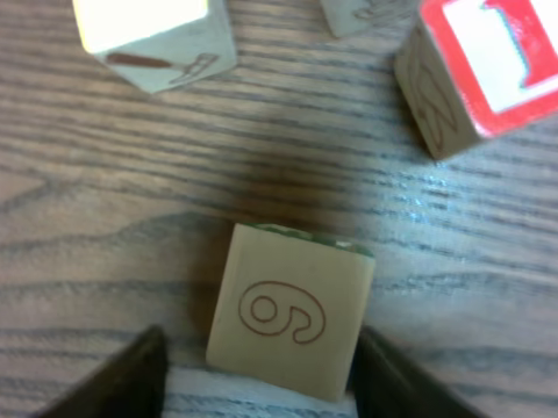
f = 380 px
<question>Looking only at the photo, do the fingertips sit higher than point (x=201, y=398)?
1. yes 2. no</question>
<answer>1.</answer>
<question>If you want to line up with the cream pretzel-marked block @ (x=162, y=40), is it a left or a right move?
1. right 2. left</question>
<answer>2.</answer>
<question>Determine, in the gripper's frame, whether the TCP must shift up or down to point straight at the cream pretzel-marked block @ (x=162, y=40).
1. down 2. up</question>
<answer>2.</answer>
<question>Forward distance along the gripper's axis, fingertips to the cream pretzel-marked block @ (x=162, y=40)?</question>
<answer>21 millimeters.</answer>
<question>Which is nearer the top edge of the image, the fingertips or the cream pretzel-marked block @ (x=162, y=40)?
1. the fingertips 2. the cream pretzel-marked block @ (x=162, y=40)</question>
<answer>2.</answer>
